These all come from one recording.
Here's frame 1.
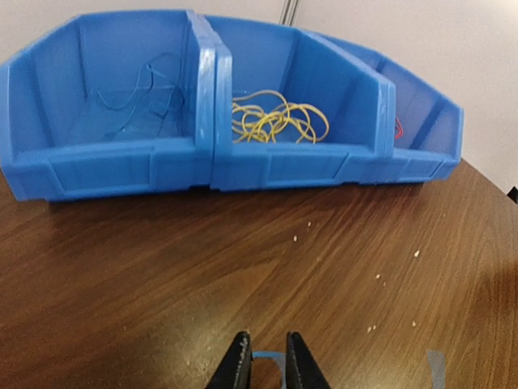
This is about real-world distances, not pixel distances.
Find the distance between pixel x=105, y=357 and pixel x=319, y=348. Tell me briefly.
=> Around 12.9 cm, point to point.
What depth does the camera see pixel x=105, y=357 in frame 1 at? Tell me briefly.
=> Its depth is about 11.9 cm.
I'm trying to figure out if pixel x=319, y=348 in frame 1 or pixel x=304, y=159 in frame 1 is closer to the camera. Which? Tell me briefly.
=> The closer one is pixel x=319, y=348 in frame 1.
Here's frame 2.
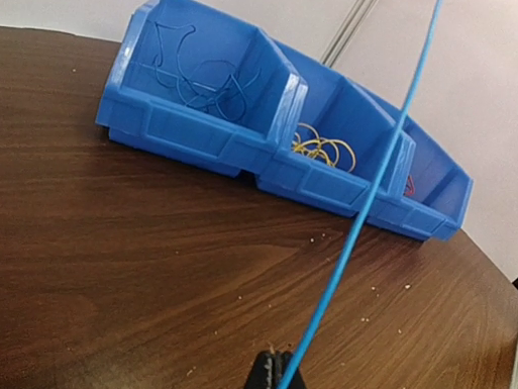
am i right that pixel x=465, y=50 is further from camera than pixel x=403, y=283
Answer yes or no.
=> Yes.
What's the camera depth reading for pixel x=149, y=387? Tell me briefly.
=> It's 14.6 cm away.
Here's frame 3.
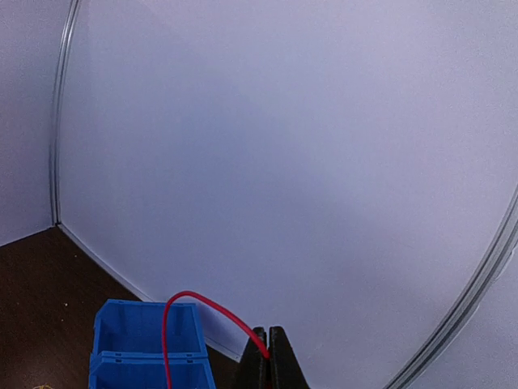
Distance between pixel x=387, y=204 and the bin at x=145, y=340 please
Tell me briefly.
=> Somewhere around 60.5 cm.
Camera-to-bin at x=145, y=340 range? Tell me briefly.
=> Maybe 55.7 cm.
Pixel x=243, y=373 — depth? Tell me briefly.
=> I'd estimate 6.3 cm.
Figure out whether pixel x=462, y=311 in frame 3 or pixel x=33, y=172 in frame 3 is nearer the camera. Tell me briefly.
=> Pixel x=462, y=311 in frame 3, I think.
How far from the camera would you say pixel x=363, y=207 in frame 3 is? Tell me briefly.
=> Approximately 42.6 cm.
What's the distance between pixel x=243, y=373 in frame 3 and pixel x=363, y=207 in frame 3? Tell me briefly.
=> Best guess: 40.1 cm.
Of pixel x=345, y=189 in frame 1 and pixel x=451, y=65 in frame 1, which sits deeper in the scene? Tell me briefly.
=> Pixel x=451, y=65 in frame 1 is the farther one.
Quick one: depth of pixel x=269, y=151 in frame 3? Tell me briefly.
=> Estimated at 46.9 cm.
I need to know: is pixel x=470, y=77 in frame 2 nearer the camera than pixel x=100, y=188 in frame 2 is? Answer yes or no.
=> No.
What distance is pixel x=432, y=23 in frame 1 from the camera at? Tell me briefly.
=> Approximately 41.7 cm.
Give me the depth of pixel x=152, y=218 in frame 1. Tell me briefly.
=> The camera is 19.6 cm from pixel x=152, y=218 in frame 1.
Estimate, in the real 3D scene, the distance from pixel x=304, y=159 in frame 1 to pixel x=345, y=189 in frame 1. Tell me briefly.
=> approx 8.8 cm
